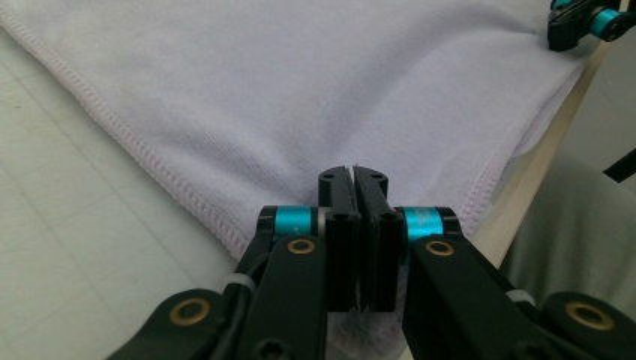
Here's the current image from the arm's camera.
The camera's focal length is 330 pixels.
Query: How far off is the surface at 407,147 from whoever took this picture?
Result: Around 13.2cm.
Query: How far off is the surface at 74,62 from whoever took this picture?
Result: Around 13.9cm.
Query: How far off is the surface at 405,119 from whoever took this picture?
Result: Around 14.7cm.
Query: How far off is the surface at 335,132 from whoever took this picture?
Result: Around 12.6cm.
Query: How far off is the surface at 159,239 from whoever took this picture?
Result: Around 10.2cm.
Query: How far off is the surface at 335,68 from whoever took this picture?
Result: Around 15.8cm.
